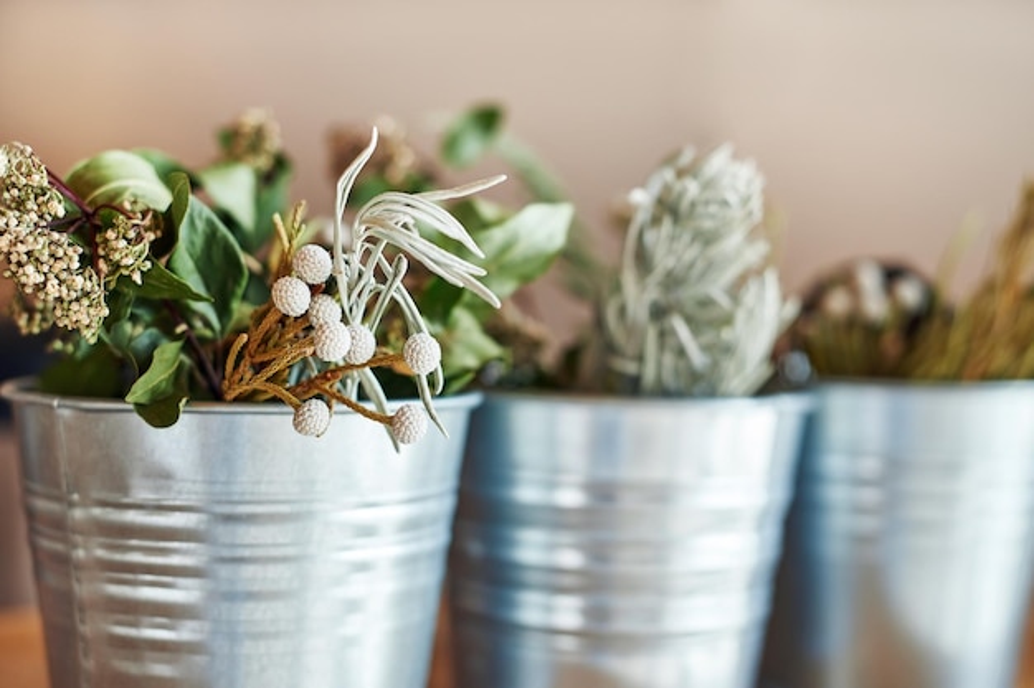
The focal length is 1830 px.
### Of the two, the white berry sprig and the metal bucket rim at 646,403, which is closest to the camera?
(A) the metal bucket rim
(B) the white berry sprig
(B)

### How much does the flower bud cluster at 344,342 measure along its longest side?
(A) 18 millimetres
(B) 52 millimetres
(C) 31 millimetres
(B)

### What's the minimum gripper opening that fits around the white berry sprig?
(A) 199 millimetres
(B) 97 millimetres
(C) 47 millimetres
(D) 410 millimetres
(C)

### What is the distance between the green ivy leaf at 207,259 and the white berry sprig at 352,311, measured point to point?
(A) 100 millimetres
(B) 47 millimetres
(B)

